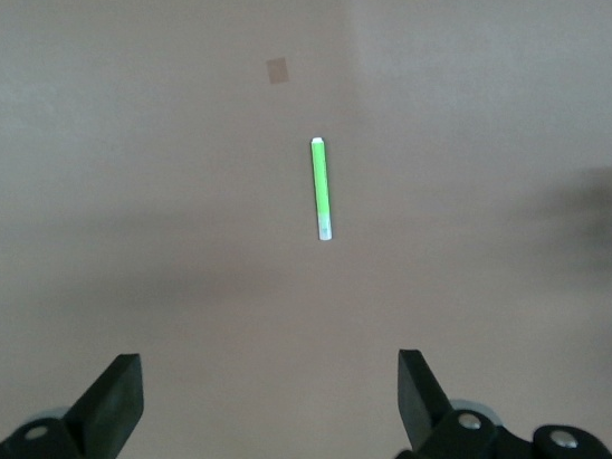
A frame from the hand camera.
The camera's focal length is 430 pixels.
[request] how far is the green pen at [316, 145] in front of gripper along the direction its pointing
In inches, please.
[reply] 15.7
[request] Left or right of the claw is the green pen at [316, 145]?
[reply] right
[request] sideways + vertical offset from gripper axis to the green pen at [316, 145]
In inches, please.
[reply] right: 1.2 and up: 3.6
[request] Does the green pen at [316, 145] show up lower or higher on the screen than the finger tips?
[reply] higher
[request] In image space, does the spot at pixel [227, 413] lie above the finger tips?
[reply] no
